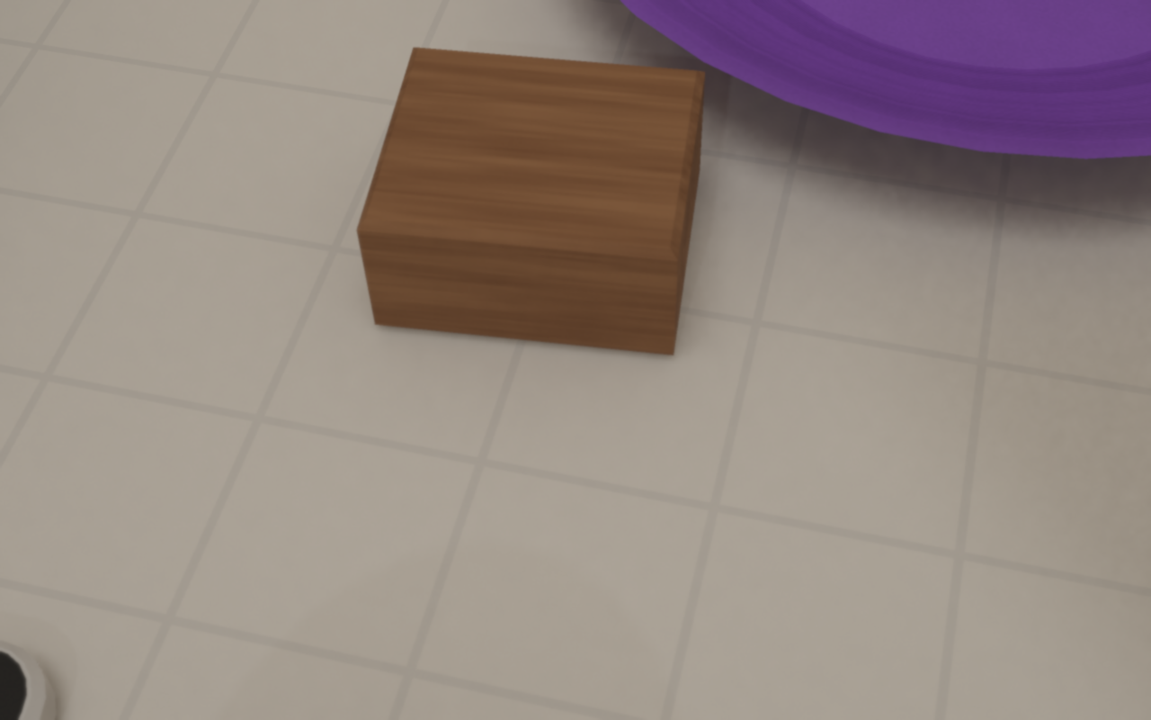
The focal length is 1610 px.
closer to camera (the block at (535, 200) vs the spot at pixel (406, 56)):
The block at (535, 200)
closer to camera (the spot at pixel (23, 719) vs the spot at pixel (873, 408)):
The spot at pixel (23, 719)
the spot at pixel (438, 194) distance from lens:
244 mm
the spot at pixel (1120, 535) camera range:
234 mm
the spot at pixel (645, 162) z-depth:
247 mm
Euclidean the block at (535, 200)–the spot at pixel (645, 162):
18 mm
